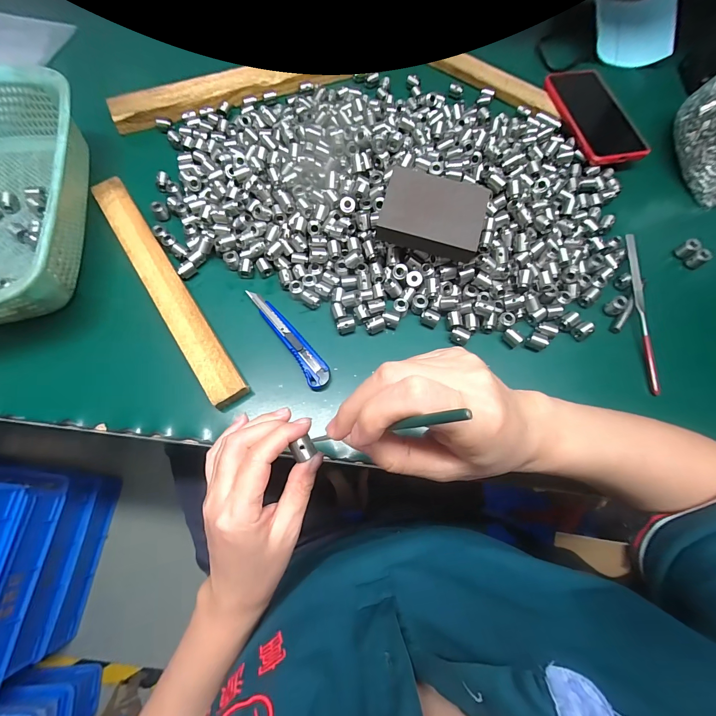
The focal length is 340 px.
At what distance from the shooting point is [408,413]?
0.465 ft

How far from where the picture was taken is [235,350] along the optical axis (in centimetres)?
35.4

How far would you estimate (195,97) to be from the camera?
17.87 inches

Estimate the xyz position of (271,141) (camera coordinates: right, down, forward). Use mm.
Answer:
(-101, -252, 397)

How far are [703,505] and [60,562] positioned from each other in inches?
46.16

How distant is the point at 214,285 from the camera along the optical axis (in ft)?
1.245

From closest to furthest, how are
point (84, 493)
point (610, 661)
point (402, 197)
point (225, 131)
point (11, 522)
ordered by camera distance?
point (610, 661) < point (402, 197) < point (225, 131) < point (11, 522) < point (84, 493)

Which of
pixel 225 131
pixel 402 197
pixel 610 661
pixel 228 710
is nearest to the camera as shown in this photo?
pixel 610 661

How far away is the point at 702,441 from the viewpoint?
0.800 feet

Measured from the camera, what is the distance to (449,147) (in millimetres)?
395

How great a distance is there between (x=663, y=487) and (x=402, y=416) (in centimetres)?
21.0

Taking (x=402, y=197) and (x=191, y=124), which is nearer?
(x=402, y=197)

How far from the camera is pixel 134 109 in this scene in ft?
1.436

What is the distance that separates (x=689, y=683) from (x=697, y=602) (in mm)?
58

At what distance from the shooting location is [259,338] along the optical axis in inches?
14.04

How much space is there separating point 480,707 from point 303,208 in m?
0.409

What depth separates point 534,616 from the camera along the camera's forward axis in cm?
19.0

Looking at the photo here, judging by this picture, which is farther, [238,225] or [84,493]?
[84,493]

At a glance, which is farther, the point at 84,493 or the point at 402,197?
the point at 84,493

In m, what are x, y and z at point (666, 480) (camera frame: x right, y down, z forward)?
(0.205, 0.082, 0.226)

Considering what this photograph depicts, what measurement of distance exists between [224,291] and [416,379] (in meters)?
0.302

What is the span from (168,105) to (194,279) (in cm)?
26.0

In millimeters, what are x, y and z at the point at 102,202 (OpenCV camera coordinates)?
(-297, -180, 395)
